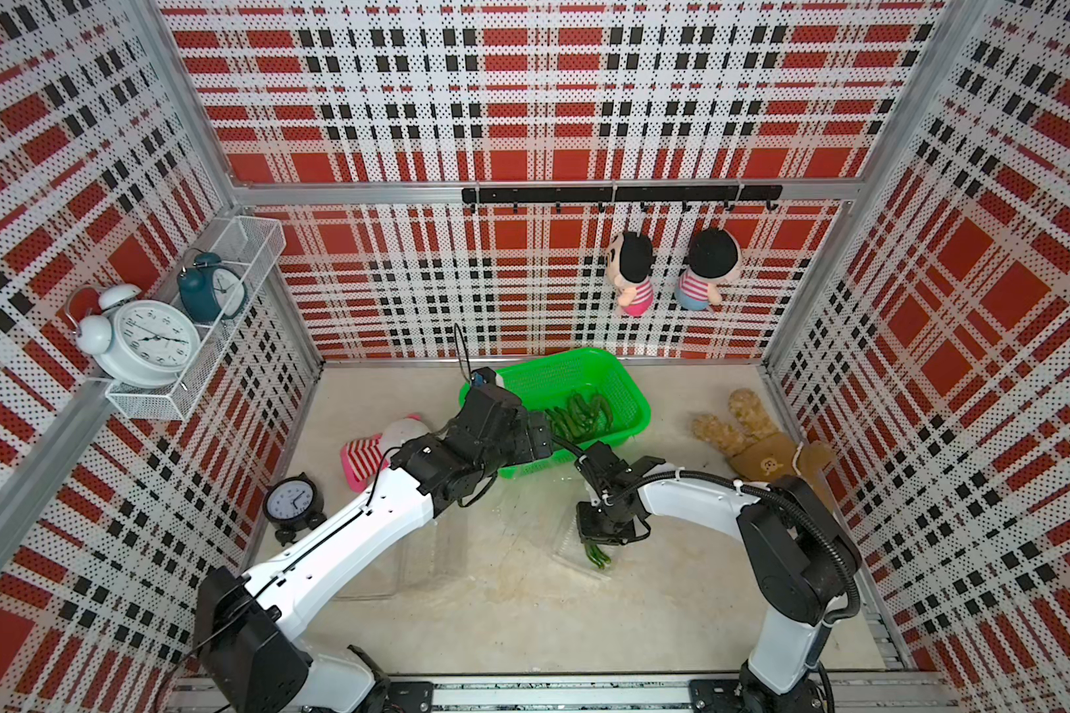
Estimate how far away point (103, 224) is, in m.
0.655
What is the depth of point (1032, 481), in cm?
63.6
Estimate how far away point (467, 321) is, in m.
1.212
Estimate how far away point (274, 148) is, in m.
0.865
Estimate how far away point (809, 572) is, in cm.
48.9
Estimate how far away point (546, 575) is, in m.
0.890
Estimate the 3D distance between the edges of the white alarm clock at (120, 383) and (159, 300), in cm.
12.6
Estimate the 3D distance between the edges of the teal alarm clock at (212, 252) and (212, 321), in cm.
11.3
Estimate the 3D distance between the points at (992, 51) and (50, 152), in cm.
126.3
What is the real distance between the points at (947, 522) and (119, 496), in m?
1.244
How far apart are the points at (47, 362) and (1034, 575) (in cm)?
127.8
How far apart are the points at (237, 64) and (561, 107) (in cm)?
52.3
